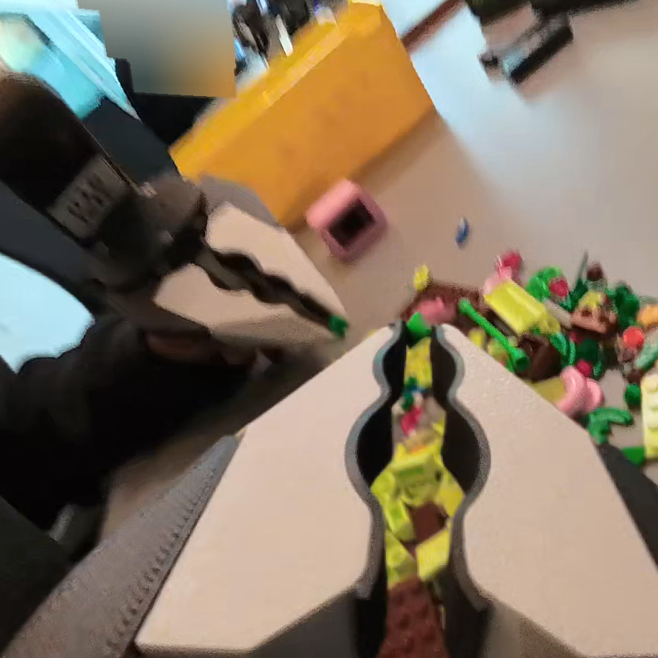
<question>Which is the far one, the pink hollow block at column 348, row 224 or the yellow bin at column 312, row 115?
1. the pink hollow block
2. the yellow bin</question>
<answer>2</answer>
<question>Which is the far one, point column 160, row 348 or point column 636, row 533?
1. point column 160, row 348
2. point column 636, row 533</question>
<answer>1</answer>
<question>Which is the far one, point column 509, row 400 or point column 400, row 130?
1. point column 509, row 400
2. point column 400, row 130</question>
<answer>2</answer>
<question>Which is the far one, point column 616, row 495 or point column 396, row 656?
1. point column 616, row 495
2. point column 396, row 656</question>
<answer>2</answer>
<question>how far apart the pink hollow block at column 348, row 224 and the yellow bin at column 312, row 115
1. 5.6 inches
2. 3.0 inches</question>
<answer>1</answer>
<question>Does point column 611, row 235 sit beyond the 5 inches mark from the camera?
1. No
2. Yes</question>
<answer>2</answer>
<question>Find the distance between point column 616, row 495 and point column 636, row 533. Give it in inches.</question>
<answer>0.3 inches</answer>
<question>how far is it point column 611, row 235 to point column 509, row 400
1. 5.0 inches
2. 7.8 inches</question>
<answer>2</answer>
